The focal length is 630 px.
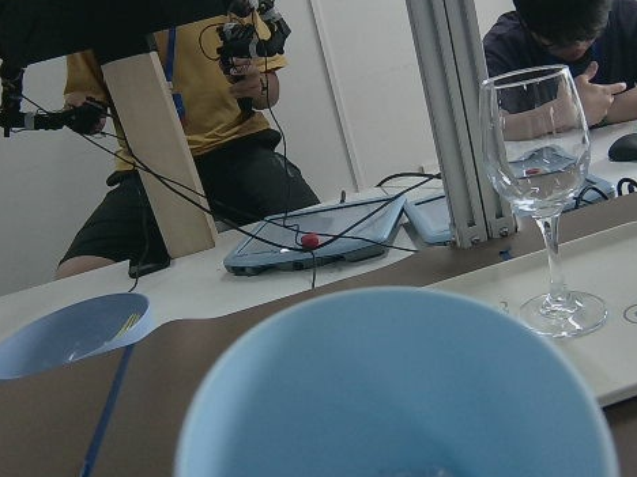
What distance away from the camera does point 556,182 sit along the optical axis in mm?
444

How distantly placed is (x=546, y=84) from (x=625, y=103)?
1.05m

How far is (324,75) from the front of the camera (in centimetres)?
250.0

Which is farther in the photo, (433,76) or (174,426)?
(433,76)

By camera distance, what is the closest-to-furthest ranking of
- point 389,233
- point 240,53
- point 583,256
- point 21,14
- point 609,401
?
point 609,401 < point 583,256 < point 389,233 < point 21,14 < point 240,53

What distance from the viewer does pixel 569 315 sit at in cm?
49.5

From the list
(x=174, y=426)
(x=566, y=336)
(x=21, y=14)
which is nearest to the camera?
(x=566, y=336)

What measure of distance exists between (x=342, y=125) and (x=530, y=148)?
7.091 feet

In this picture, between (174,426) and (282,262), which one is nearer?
(174,426)

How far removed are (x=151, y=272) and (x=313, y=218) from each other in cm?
33.1

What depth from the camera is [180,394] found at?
0.56m

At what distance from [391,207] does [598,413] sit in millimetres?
934

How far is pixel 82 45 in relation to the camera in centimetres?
115.0

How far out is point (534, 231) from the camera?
0.67 metres

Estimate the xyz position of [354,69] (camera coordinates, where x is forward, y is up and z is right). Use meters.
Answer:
(2.510, 0.678, 0.145)

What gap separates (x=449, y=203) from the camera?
66.5 cm

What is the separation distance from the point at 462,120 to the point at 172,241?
0.79 meters

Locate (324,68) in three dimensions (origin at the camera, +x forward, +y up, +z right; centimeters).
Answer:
(249.1, 67.7, 2.4)

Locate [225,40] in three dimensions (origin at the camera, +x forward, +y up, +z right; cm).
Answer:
(133.6, 42.2, -19.8)

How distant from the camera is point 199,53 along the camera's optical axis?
1.65m

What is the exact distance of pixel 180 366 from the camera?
606 millimetres

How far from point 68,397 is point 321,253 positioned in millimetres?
484
